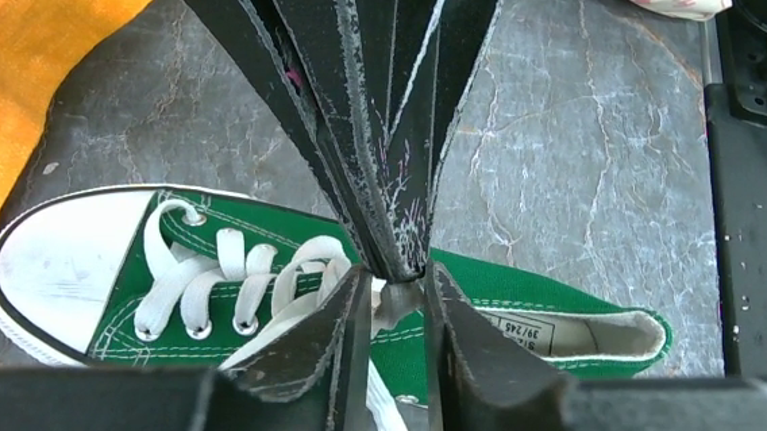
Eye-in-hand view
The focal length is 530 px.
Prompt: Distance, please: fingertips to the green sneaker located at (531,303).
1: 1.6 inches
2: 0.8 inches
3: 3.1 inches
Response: 3: 3.1 inches

